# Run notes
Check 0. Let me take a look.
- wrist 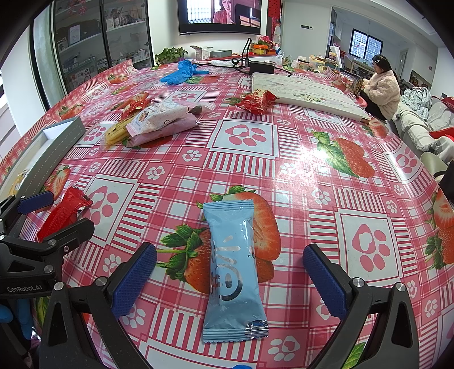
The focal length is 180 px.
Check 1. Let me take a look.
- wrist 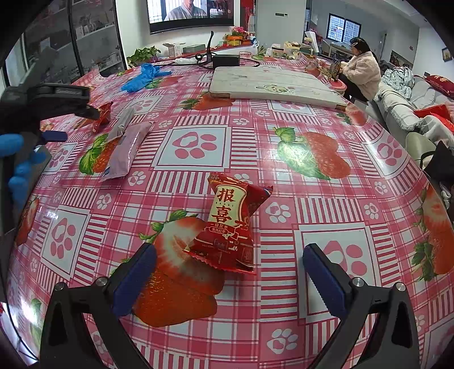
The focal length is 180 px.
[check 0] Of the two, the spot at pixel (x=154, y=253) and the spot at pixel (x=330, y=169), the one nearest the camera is the spot at pixel (x=154, y=253).
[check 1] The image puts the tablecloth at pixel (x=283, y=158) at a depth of 157 mm.
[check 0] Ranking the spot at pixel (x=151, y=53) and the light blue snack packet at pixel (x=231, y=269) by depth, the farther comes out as the spot at pixel (x=151, y=53).
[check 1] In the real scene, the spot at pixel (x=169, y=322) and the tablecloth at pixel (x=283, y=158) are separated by 161 mm, point to point.
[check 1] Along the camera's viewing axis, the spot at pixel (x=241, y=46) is 2278 mm out.
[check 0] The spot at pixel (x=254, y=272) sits 89 mm from the camera.
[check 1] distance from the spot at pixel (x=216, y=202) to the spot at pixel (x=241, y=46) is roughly 3407 mm
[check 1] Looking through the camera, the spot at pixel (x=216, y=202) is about 101 mm away.
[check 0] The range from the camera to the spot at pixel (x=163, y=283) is 95 mm.
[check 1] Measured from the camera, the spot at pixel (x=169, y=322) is 81 mm away.
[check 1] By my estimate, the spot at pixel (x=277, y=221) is 121 mm from the camera.
